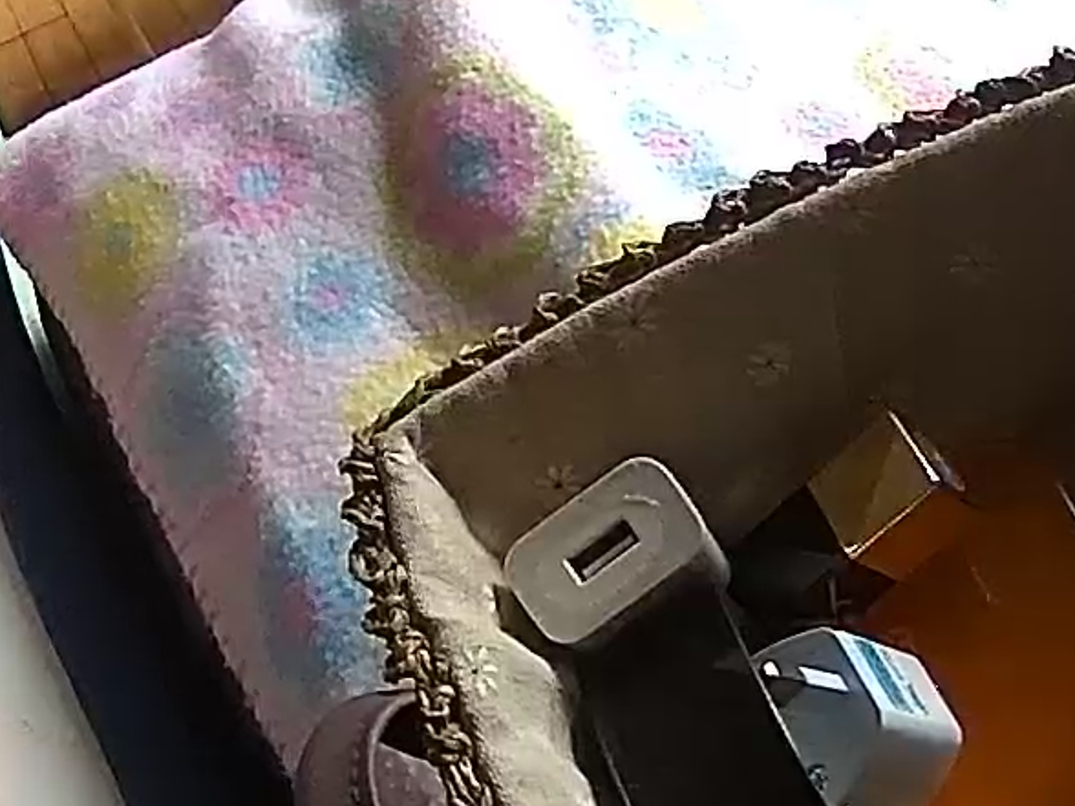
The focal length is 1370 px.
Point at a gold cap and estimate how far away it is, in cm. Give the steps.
Pixel: (885, 498)
Opposite edges: (844, 449), (936, 551)
Apparent span = √((936 - 844)² + (551 - 449)²) = 137 px
Physical span ≈ 2.5 cm
Depth = focal length × physical span / apparent span = 1370 × 2.5 / 137 = 25.0 cm
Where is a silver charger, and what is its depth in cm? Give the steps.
Pixel: (607, 552)
Opposite edges: (528, 616), (697, 510)
Apparent span = √((697 - 528)² + (616 - 510)²) = 199 px
Physical span ≈ 3.2 cm
Depth = focal length × physical span / apparent span = 1370 × 3.2 / 199 = 22.0 cm
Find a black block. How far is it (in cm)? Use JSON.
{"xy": [706, 779], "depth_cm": 21.3}
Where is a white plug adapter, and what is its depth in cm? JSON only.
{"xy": [860, 733], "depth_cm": 22.0}
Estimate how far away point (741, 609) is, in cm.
24.8
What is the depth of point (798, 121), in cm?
38.2
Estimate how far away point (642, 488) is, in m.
0.22
